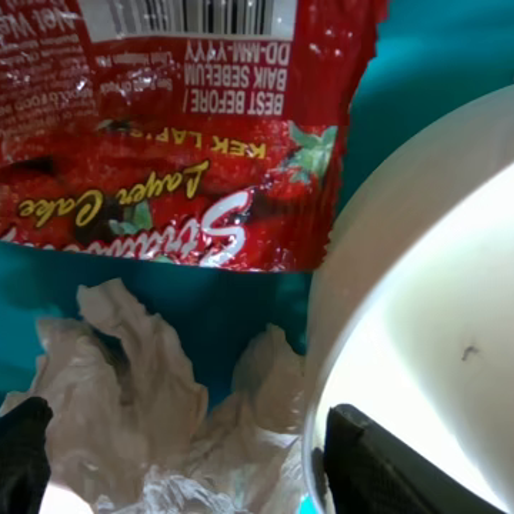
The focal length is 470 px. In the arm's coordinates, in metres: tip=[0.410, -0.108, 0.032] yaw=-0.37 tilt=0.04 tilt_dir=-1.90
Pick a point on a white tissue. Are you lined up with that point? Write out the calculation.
White tissue: at (150, 459)
Spot straight below the gripper: (188, 356)
Offset right in the picture ≈ -0.009 m
Offset up in the picture ≈ -0.016 m
Picture right, in the arm's axes = (cos(yaw), sin(yaw)) = (cos(-0.37), sin(-0.37)) = (0.932, -0.362)
Picture up, in the arm's axes = (-sin(yaw), cos(yaw)) = (0.362, 0.932)
Move = offset right × picture right + offset up × picture up = -0.009 × (0.932, -0.362) + (-0.016) × (0.362, 0.932) = (-0.014, -0.012) m
Target = tip + move = (0.410, -0.108) + (-0.014, -0.012) = (0.396, -0.120) m
Distance to move = √((-0.014)² + (-0.012)²) = 0.018 m
Lined up (within 0.02 m)? 0.018 < 0.02, so yes
